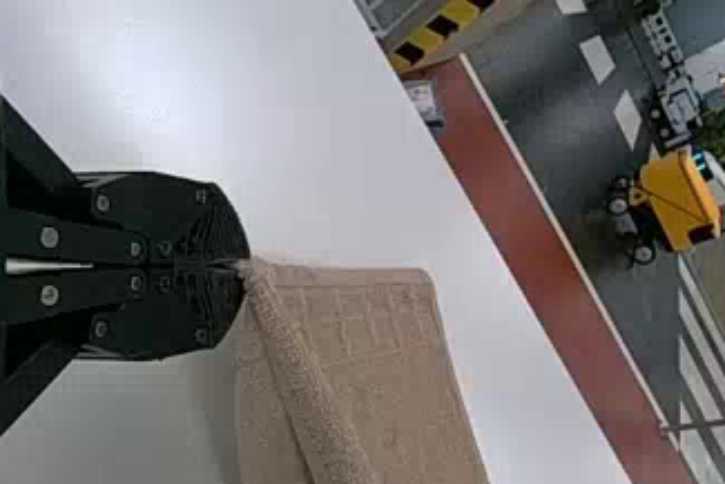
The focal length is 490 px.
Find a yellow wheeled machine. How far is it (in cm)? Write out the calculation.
Pixel: (665, 210)
Opposite edges: (648, 164), (684, 250)
Apparent span = sqrt((684 - 648)**2 + (250 - 164)**2) = 93 px
Physical span ~ 79.2 cm
Depth = focal length * physical span / apparent span = 490 * 79.2 / 93 = 417.3 cm
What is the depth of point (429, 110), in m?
2.095
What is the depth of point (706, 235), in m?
3.931
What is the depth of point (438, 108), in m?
2.130
